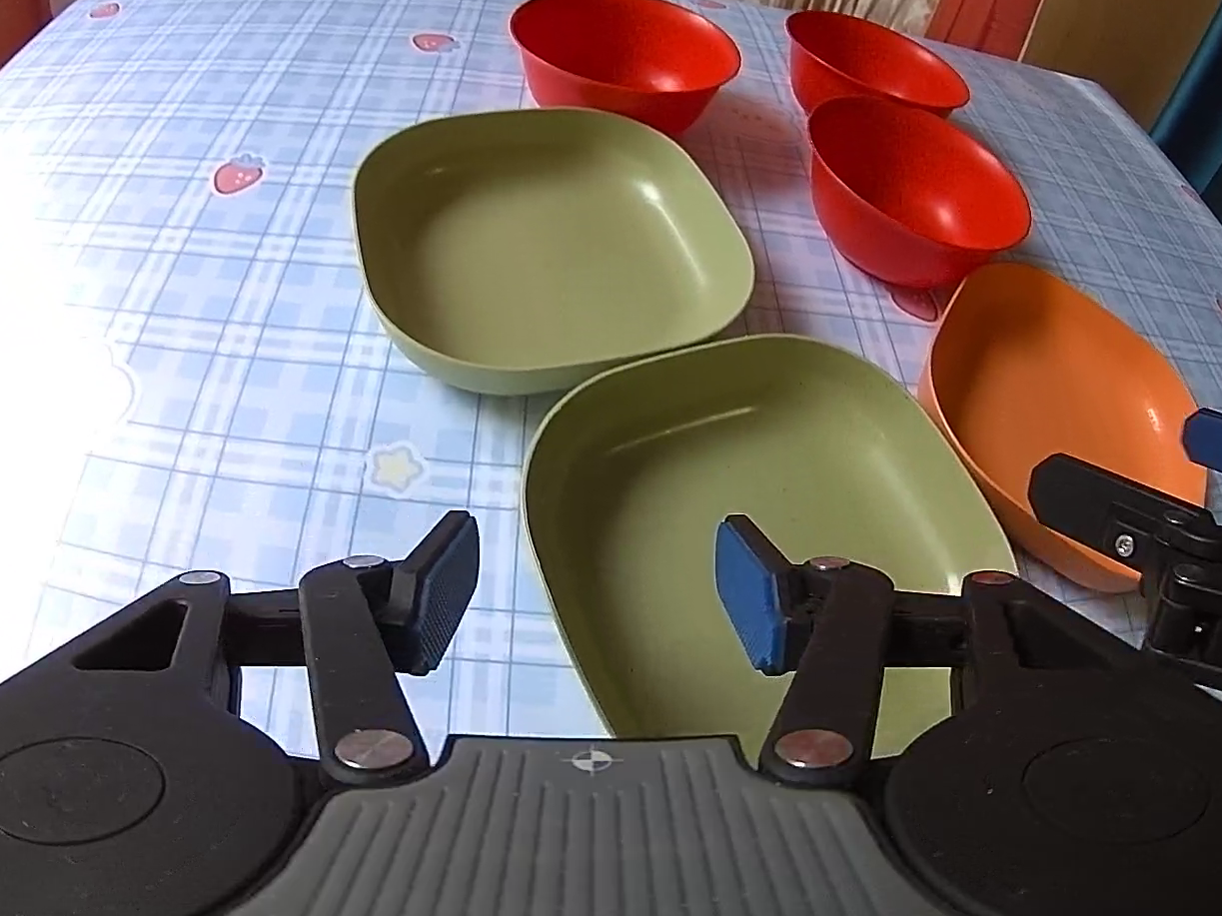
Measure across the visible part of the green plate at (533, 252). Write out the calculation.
True size ≈ 14.7 cm
Edge pixels: (362, 274), (733, 221)
Size in pixels = √((733 - 362)² + (274 - 221)²) = 375 px
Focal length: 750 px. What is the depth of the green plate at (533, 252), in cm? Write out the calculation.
Depth = focal length · true size / size in pixels = 750 · 14.7 / 375 = 29.4 cm
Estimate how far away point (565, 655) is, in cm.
20.5
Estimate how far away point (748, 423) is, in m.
0.258
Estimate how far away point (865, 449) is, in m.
0.252
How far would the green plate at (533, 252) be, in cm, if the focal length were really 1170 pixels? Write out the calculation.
Depth = focal length · true size / size in pixels = 1170 · 14.7 / 375 = 45.9 cm
